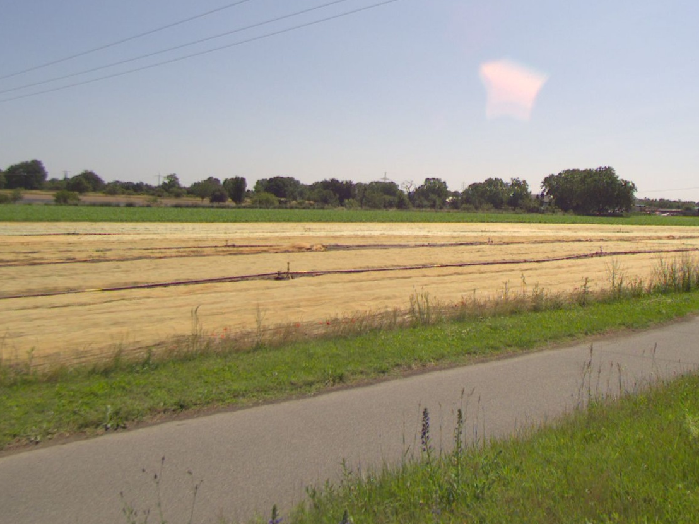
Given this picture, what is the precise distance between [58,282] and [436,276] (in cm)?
1098

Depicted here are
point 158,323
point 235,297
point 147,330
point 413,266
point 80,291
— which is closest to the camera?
point 147,330

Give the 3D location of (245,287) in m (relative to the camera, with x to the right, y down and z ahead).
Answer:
(-2.76, 0.63, 17.13)

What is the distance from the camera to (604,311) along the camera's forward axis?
1157 centimetres

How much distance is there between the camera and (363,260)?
25.4 metres

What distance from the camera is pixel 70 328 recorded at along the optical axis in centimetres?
1077

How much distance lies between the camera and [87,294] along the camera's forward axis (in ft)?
52.3

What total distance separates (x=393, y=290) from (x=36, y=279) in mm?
11067

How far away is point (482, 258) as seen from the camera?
2640cm

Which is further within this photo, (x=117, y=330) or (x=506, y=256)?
(x=506, y=256)

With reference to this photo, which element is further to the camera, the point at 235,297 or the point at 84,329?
the point at 235,297

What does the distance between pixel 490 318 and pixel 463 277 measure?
8856 mm

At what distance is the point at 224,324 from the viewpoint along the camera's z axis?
34.6 feet

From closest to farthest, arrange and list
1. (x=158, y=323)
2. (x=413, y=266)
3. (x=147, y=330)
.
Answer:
(x=147, y=330) < (x=158, y=323) < (x=413, y=266)

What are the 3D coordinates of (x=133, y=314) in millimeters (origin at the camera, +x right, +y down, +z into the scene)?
(-3957, 907, 12035)

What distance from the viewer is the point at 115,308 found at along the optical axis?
44.5ft

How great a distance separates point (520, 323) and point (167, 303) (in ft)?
25.5

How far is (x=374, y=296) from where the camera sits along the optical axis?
14.4 m

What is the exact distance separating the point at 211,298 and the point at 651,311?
31.2ft

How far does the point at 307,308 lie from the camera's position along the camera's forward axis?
12430mm

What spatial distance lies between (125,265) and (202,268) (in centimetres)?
385

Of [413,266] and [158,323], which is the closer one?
[158,323]

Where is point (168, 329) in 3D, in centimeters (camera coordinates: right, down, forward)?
(-286, 102, 1033)
